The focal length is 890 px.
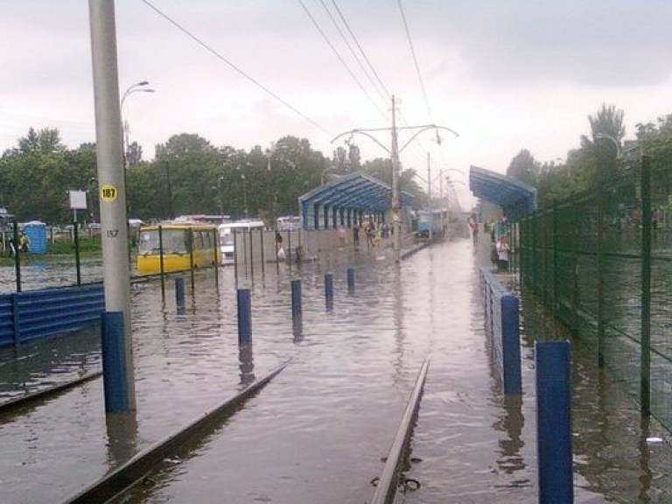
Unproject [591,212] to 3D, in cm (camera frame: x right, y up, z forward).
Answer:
(317, 50, 1102)

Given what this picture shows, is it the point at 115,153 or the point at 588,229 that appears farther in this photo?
the point at 588,229

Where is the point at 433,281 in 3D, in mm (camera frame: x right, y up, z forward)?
(3181, -956, 28875)

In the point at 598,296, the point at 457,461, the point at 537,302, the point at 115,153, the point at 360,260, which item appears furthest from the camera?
the point at 360,260

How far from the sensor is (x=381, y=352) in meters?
13.1

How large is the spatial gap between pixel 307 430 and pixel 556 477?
327 cm

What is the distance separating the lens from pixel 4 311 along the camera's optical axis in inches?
580

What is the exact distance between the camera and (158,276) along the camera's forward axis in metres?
33.2

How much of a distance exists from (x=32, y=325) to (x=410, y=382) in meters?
7.95

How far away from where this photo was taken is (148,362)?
1262 centimetres

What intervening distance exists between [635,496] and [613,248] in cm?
422

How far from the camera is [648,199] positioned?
7.90 meters

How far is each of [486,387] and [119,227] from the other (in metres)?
4.45

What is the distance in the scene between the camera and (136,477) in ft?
22.2

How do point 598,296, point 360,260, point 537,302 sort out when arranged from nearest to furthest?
point 598,296
point 537,302
point 360,260

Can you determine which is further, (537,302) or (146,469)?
(537,302)

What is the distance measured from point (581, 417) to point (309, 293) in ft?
56.7

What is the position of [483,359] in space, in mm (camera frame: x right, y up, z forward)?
(2030, -1476, 12195)

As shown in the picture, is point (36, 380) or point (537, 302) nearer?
point (36, 380)

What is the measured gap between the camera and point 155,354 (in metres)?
13.4

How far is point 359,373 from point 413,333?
4.10 m

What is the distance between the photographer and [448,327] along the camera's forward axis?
16.0m

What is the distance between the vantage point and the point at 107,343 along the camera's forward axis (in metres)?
9.03
